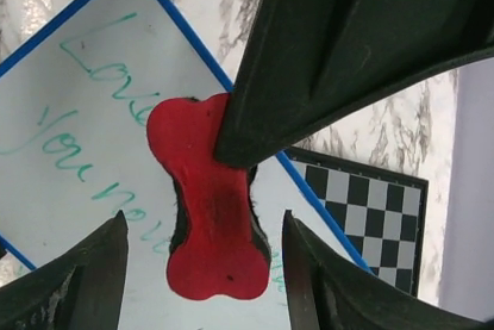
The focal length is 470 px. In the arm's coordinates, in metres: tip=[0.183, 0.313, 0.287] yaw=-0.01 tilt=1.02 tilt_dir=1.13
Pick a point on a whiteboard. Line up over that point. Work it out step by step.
Whiteboard: pixel (42, 154)
Going straight down, the gripper lands at: (185, 224)
Gap right in the picture ≈ -0.003 m
Gap up in the picture ≈ 0.031 m
Picture right, in the arm's axes = (cos(yaw), sin(yaw)) = (cos(-0.01), sin(-0.01)) = (1.000, -0.010)
Picture up, in the arm's axes = (-sin(yaw), cos(yaw)) = (0.010, 1.000)
Move = gap right × picture right + gap up × picture up = -0.003 × (1.000, -0.010) + 0.031 × (0.010, 1.000) = (-0.003, 0.031) m
New position = tip + move = (0.183, 0.313) + (-0.003, 0.031) = (0.180, 0.344) m
Distance to move = √((-0.003)² + 0.031²) = 0.031 m
Lined up before moving (within 0.02 m)? 0.031 ≥ 0.02, so no
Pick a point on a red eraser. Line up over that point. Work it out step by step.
Red eraser: pixel (218, 259)
Going straight down, the gripper lands at: (185, 224)
Gap right in the picture ≈ 0.012 m
Gap up in the picture ≈ -0.013 m
Picture right, in the arm's axes = (cos(yaw), sin(yaw)) = (cos(-0.01), sin(-0.01)) = (1.000, -0.010)
Picture up, in the arm's axes = (-sin(yaw), cos(yaw)) = (0.010, 1.000)
Move = gap right × picture right + gap up × picture up = 0.012 × (1.000, -0.010) + (-0.013) × (0.010, 1.000) = (0.012, -0.013) m
New position = tip + move = (0.183, 0.313) + (0.012, -0.013) = (0.195, 0.300) m
Distance to move = √(0.012² + (-0.013)²) = 0.018 m
Lined up before moving (within 0.02 m)? 0.018 < 0.02, so yes
